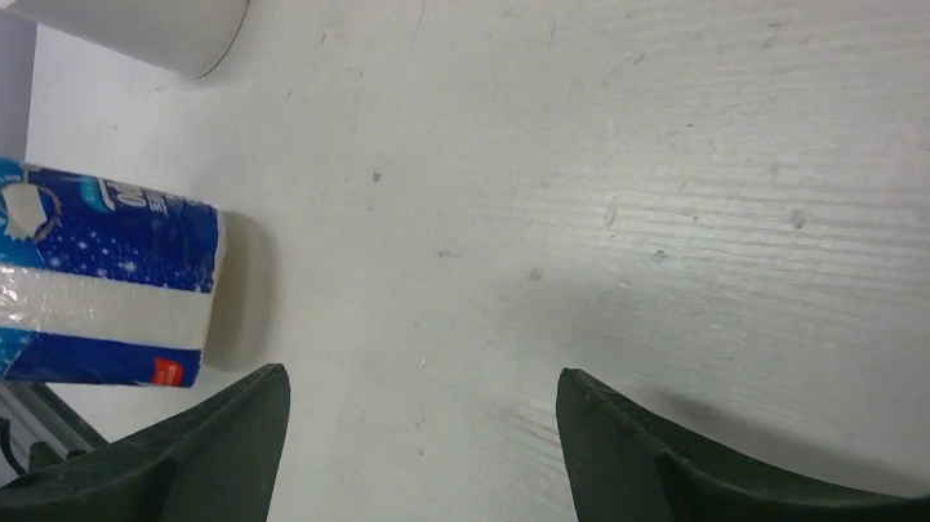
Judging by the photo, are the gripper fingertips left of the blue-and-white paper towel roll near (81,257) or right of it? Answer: right
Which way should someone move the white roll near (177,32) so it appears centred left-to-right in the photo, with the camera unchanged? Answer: right
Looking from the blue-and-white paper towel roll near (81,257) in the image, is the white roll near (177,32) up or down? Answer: up
